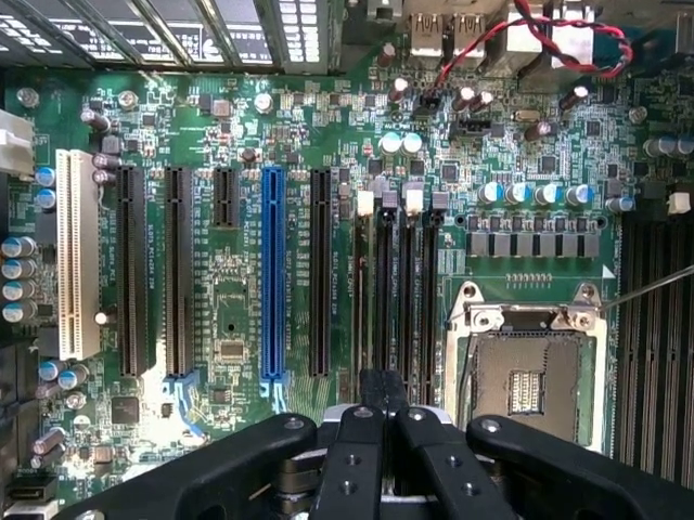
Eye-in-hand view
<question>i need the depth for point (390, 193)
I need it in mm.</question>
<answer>178</answer>
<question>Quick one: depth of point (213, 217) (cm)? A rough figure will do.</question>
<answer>19</answer>
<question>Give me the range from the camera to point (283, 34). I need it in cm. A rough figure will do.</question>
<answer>15</answer>
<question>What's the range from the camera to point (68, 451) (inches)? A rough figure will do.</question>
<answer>7</answer>
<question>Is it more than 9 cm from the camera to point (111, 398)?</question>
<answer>yes</answer>
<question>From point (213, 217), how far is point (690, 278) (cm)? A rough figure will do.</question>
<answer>22</answer>
